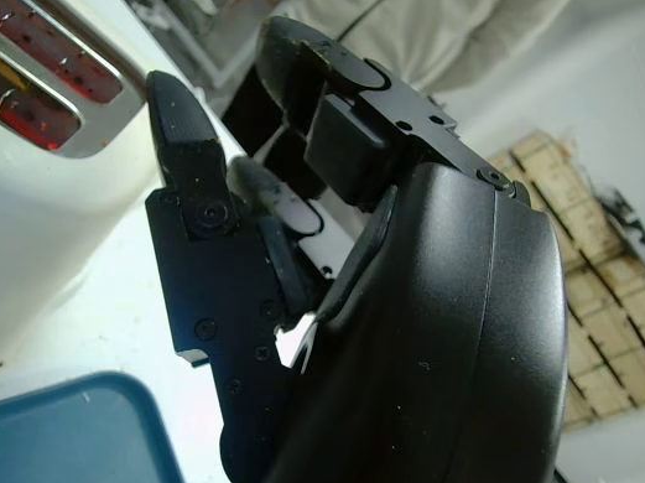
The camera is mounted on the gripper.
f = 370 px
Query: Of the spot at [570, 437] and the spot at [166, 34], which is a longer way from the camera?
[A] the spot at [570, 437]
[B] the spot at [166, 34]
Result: [A] the spot at [570, 437]
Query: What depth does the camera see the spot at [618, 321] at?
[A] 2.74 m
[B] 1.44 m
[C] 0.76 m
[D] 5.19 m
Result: [A] 2.74 m
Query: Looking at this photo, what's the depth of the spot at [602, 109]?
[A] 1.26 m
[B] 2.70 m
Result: [B] 2.70 m
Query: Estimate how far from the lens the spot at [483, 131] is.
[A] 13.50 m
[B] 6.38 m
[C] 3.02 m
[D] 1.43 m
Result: [C] 3.02 m
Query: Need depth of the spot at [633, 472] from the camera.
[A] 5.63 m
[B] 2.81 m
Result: [B] 2.81 m
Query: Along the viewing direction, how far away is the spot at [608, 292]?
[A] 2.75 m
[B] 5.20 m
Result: [A] 2.75 m
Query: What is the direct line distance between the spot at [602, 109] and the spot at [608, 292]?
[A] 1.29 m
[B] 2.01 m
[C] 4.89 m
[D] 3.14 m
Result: [A] 1.29 m
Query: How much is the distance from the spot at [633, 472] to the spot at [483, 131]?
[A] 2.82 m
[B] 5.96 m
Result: [A] 2.82 m
